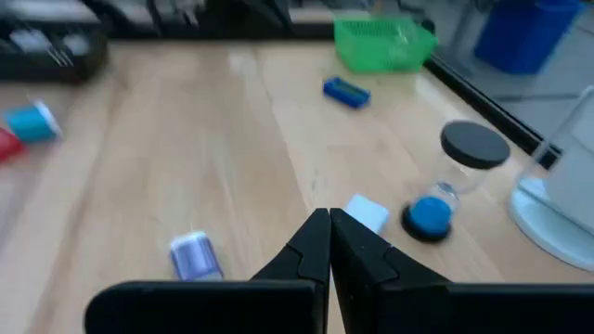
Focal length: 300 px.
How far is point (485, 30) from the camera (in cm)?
266.5
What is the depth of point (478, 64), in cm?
266.1
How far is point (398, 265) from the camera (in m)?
0.06
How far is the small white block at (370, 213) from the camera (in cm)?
26.3
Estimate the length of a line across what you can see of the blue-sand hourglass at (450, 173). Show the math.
Actual span ≈ 10.6 cm
Opposite edges: (406, 230), (487, 128)
Span in pixels = √((487 − 406)² + (230 − 128)²) = 130 px
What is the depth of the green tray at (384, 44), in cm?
49.2
